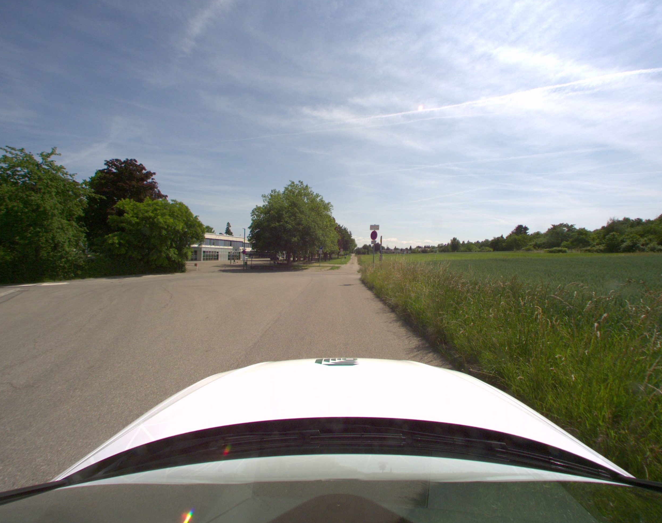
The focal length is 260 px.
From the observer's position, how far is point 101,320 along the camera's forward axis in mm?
7112

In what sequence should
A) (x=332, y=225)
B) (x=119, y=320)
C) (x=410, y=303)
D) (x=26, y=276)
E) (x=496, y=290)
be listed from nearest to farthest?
(x=496, y=290) < (x=410, y=303) < (x=119, y=320) < (x=26, y=276) < (x=332, y=225)

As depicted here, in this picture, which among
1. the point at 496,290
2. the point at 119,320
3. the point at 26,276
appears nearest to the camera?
the point at 496,290

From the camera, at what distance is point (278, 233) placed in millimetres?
40007

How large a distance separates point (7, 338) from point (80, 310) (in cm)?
333

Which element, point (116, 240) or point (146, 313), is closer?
point (146, 313)

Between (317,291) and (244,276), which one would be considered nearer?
(317,291)

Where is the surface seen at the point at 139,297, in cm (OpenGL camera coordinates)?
(-861, -159, -1172)

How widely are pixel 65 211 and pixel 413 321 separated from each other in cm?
3311

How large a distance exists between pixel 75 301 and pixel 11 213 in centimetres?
2254

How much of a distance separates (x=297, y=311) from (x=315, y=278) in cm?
1324

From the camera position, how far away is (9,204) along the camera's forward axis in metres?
21.3

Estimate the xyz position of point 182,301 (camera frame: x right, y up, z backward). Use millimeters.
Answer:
(-5795, -1545, -10164)

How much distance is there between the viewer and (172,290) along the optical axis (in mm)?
14301

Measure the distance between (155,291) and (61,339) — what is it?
30.8 ft

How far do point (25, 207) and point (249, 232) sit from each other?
2212 centimetres

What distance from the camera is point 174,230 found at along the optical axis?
3024 cm

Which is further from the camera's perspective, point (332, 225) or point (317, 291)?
point (332, 225)

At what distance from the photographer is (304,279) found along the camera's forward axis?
20.2 meters

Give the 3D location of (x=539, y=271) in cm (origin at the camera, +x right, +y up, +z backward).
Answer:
(606, -28, -749)

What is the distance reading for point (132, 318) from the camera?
716 centimetres

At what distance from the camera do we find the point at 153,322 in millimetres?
6700

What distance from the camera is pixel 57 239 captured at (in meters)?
23.3
